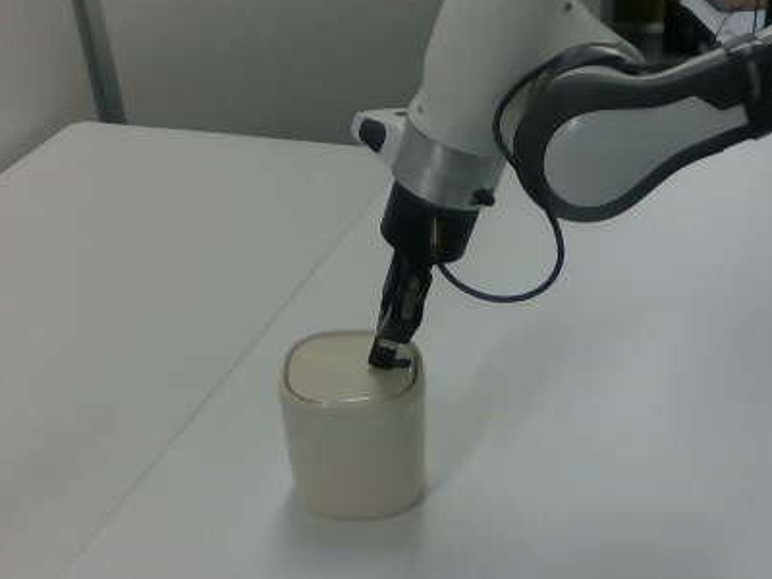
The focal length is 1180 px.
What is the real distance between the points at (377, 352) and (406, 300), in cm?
8.8
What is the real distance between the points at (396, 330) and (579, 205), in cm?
22.3
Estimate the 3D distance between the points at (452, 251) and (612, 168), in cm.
19.4
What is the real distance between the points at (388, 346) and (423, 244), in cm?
12.0
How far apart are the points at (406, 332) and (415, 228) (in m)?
0.09
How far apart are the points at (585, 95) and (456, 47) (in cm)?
12.0
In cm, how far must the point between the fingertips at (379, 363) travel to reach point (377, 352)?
2.3
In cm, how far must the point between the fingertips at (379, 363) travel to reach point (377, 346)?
2.4
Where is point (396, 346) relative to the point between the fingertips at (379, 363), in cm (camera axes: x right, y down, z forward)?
1.5, -1.4, -2.0
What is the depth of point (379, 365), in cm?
104.1
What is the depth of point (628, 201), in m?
0.81
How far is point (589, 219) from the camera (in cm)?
83.3
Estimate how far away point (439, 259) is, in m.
0.95
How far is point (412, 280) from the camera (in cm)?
96.1
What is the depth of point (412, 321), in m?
0.96
